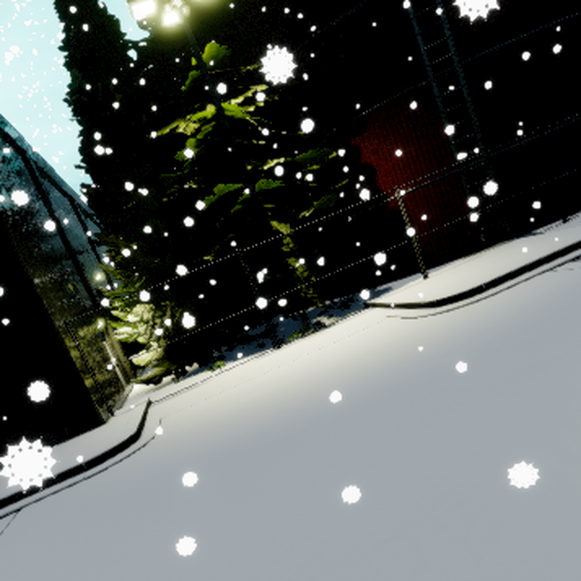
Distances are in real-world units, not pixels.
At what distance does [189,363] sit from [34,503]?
9532 mm

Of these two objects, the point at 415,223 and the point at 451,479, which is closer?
the point at 451,479

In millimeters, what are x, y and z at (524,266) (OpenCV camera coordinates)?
(5394, -466, 12177)

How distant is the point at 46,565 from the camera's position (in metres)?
6.18

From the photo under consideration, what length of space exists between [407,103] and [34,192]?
14353 millimetres

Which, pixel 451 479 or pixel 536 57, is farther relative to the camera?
pixel 536 57

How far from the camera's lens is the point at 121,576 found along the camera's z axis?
5067mm

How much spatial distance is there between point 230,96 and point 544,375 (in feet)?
49.1

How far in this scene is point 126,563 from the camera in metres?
5.33

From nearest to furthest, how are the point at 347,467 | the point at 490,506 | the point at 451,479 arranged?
the point at 490,506 < the point at 451,479 < the point at 347,467

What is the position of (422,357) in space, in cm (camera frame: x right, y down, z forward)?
(229, 120, 892)

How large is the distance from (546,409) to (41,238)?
17.4m

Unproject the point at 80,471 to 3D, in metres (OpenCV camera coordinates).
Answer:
(-4.24, 3.68, 10.09)

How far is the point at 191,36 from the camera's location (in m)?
15.7

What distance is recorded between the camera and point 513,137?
61.7ft

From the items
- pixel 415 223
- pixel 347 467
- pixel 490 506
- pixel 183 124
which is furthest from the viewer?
pixel 415 223

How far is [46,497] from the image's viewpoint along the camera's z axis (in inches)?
377

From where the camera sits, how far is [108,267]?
19510 mm

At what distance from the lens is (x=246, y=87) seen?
17.9 metres

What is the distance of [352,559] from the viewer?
3831 mm

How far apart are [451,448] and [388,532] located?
4.64 ft

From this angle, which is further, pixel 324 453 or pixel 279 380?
pixel 279 380

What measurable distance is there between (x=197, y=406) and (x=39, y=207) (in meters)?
12.5
